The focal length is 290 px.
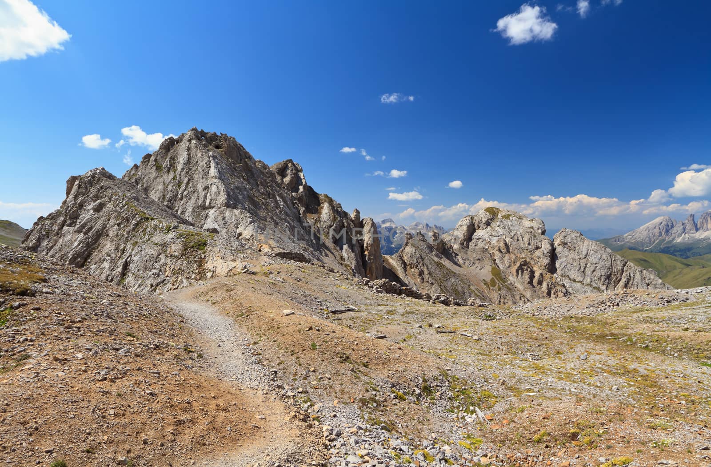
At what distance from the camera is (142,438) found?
9.52 metres

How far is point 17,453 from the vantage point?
7.54 m

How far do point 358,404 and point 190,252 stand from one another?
40545 mm

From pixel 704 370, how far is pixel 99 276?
7087cm

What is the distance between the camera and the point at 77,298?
729 inches

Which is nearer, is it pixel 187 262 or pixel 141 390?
pixel 141 390

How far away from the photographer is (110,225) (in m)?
53.5

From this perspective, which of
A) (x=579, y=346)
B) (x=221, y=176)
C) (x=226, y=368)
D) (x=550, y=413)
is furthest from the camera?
(x=221, y=176)

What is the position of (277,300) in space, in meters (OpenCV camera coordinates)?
(-7.53, 6.46, 28.45)

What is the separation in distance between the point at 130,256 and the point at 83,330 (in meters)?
39.7

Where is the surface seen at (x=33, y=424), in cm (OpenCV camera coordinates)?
(-917, 545, 839)

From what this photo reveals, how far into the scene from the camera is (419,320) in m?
29.9

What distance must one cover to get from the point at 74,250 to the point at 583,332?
244ft

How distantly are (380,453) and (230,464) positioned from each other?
5309mm

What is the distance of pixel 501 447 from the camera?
12.7m

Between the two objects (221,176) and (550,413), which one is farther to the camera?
(221,176)

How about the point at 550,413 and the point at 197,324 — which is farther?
the point at 197,324

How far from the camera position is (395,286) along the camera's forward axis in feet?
151

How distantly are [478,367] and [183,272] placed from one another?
40.8 m

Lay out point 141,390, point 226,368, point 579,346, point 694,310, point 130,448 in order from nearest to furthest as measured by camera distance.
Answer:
point 130,448 < point 141,390 < point 226,368 < point 579,346 < point 694,310

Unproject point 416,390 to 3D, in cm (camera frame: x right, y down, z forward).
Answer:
(332, 853, 1600)

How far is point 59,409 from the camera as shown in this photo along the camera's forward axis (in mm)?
9211

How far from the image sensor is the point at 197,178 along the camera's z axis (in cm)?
7962
